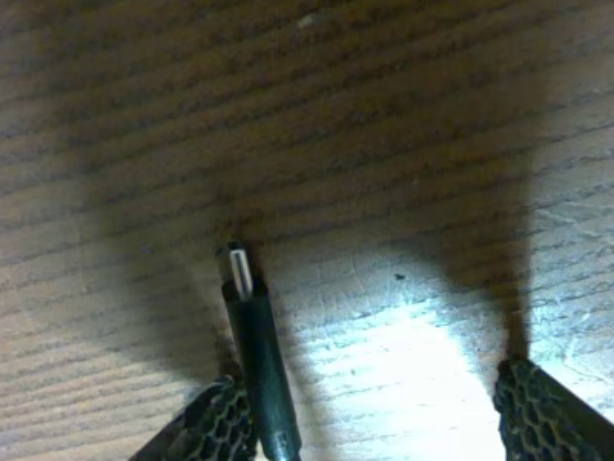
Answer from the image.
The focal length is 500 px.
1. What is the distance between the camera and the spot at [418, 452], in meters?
0.105 meters
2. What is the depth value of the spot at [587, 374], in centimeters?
9.0 centimeters
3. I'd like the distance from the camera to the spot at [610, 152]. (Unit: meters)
0.068 meters
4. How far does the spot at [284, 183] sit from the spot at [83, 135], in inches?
1.1 inches
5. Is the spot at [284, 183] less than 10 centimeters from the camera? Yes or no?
yes
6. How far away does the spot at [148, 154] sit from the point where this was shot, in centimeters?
7.4 centimeters
